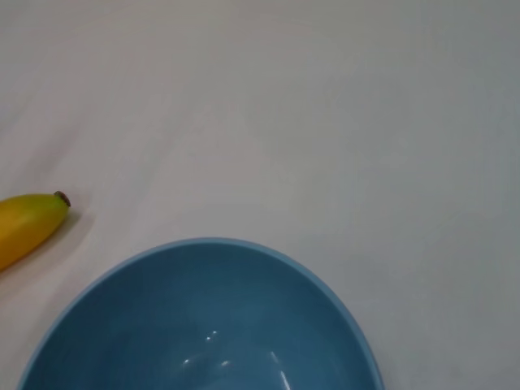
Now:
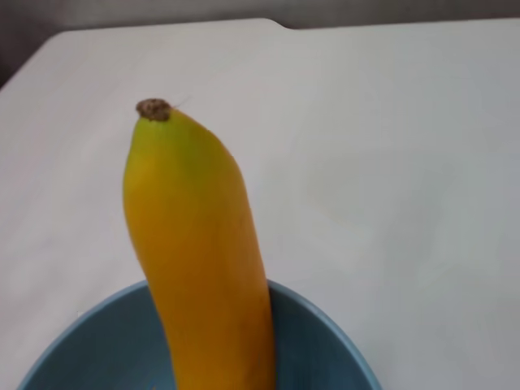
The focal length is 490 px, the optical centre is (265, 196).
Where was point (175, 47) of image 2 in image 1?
out of view
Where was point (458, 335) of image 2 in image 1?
[361, 258]
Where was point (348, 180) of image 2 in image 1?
[271, 99]
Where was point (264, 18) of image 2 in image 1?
out of view
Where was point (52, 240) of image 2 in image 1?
out of view
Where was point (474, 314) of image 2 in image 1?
[379, 237]
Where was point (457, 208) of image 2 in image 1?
[376, 132]
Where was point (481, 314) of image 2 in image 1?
[385, 238]
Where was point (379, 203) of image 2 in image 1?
[299, 124]
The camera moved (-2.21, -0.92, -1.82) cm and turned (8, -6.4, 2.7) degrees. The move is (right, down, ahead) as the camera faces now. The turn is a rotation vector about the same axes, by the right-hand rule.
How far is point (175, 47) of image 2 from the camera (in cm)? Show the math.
In image 1: out of view, so can't triangulate
Depth: about 61.8 cm
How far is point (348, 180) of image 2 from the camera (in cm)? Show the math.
In image 1: (271, 99)
Lens distortion: small
With the camera's turn undone = (271, 99) rotated by (-8, 6.4, -2.7) degrees = (323, 167)
Disparity in x = 323 - 348 = -25 px
Pixels from centre = 323 - 265 = 58 px
Depth = (focal length * move right - pixels from centre * move ahead) / disparity = (490 * (-2.21) - 58 * (-1.82)) / (-25) = (-1082.9 - (-105.56)) / (-25) = -977.34 / (-25) = 39.1 cm
